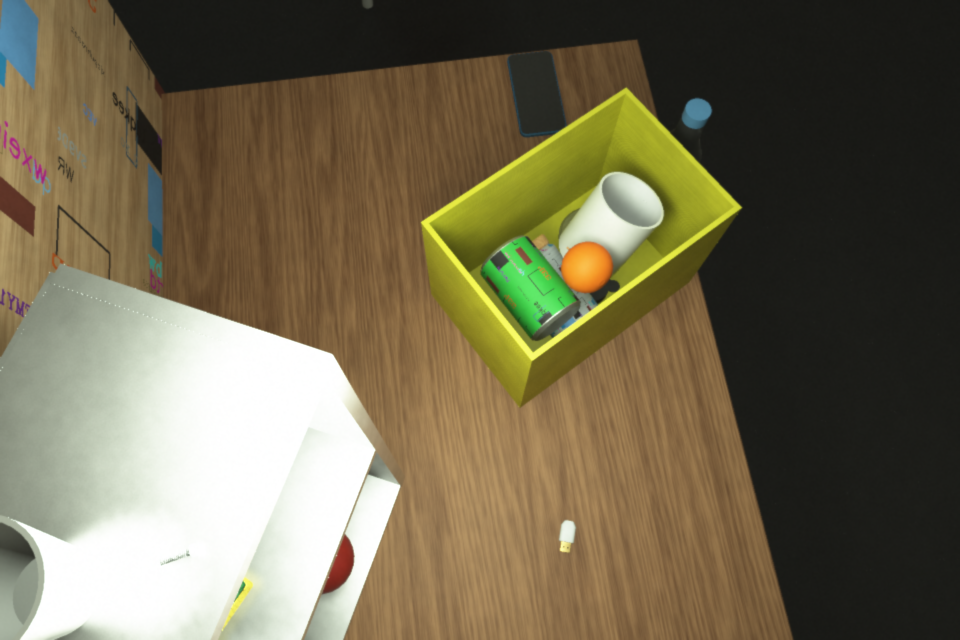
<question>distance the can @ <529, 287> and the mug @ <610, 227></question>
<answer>Around 11.9 cm</answer>
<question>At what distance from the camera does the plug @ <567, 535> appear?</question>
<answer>Around 93.9 cm</answer>
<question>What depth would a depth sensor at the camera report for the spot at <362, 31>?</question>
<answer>Around 197.4 cm</answer>
